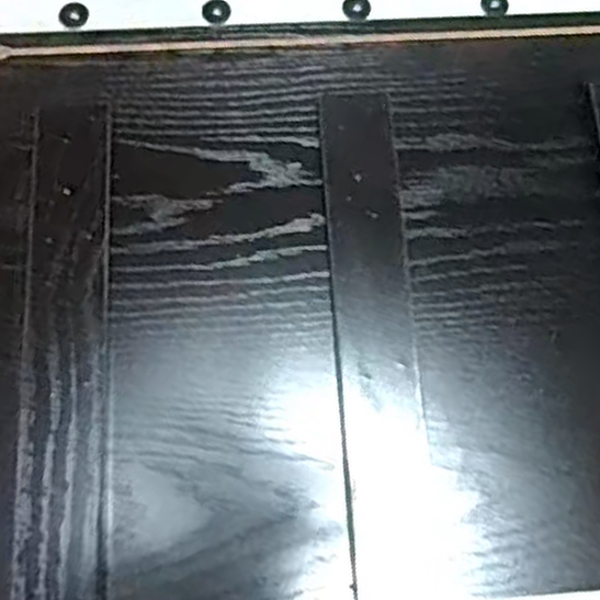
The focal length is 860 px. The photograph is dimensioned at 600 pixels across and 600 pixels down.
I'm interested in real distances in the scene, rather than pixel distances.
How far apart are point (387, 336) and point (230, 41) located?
229mm

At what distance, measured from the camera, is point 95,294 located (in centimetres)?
51.1

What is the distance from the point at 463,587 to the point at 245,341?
0.602 feet

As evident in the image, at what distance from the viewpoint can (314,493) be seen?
50.4 cm

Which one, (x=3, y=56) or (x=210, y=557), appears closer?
(x=210, y=557)

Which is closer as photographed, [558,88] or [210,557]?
[210,557]

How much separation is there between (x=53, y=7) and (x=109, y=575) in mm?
370

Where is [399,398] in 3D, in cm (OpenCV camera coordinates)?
(5.7, 5.4, 50.6)

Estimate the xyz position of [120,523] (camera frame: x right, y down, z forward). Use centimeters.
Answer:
(-9.7, 11.9, 49.0)

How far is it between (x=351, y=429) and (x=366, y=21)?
27.8 centimetres

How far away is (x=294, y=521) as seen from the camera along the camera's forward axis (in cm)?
50.1

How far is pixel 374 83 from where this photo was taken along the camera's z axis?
21.86 inches

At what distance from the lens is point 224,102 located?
55.2 cm

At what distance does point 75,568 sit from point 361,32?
1.223 ft

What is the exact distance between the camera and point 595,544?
51.2 centimetres

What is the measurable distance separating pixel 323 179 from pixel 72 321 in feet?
0.57

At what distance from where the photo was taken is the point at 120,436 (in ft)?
1.64

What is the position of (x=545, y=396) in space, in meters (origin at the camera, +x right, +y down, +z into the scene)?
(0.146, 0.055, 0.525)

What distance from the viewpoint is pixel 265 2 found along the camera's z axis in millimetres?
588

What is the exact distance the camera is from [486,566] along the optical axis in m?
0.51
